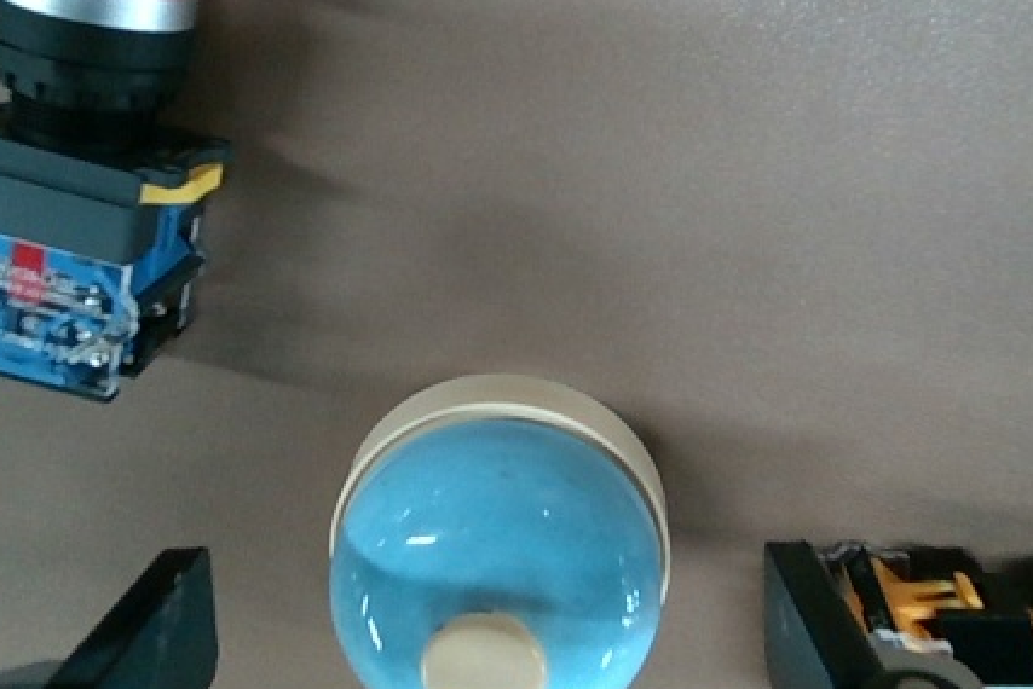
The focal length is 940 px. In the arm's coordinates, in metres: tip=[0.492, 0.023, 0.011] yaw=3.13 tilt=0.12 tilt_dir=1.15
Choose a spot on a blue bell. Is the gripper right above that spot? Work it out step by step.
Blue bell: pixel (499, 552)
Spot straight below the gripper: (488, 562)
Error right in the picture: about 0.004 m
Error up in the picture: about 0.010 m
Picture right, in the arm's axes = (cos(yaw), sin(yaw)) = (cos(3.13), sin(3.13)) = (-1.000, 0.012)
Picture up, in the arm's axes = (-sin(yaw), cos(yaw)) = (-0.012, -1.000)
Move = error right * picture right + error up * picture up = 0.004 * (-1.000, 0.012) + 0.010 * (-0.012, -1.000) = (-0.004, -0.010) m
Goal = tip + move = (0.492, 0.023) + (-0.004, -0.010) = (0.488, 0.013) m
Length of the move = sqrt((-0.004)^2 + (-0.010)^2) = 0.011 m
Lined up (within 0.02 m)? 0.011 < 0.02, so yes
